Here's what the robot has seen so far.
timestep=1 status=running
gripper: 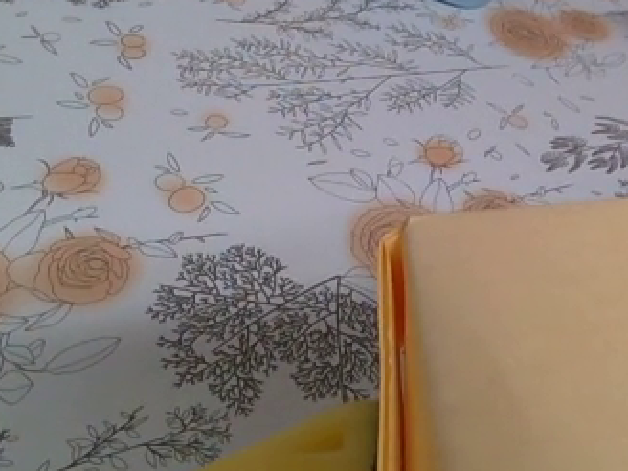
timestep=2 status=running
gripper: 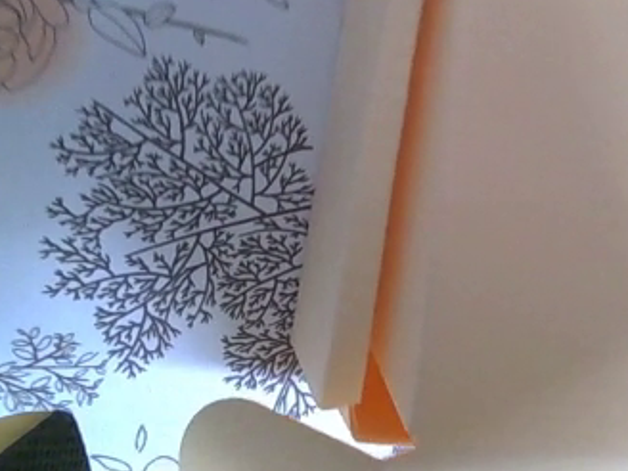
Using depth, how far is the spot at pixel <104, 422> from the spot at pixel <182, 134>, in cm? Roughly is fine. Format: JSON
{"answer_cm": 6}
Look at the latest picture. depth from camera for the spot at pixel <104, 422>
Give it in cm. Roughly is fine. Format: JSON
{"answer_cm": 15}
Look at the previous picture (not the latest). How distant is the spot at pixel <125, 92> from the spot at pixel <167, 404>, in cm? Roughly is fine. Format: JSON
{"answer_cm": 13}
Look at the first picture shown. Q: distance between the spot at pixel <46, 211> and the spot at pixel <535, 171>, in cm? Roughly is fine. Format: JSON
{"answer_cm": 19}
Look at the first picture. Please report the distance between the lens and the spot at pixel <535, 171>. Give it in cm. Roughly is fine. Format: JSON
{"answer_cm": 31}
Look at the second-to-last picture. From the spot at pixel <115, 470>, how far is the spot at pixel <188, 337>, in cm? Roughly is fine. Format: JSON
{"answer_cm": 4}
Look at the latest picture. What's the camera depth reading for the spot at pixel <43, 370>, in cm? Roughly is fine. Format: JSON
{"answer_cm": 14}
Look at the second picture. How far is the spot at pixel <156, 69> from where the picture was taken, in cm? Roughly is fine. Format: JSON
{"answer_cm": 14}
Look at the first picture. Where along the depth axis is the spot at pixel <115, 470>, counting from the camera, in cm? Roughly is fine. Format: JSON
{"answer_cm": 20}
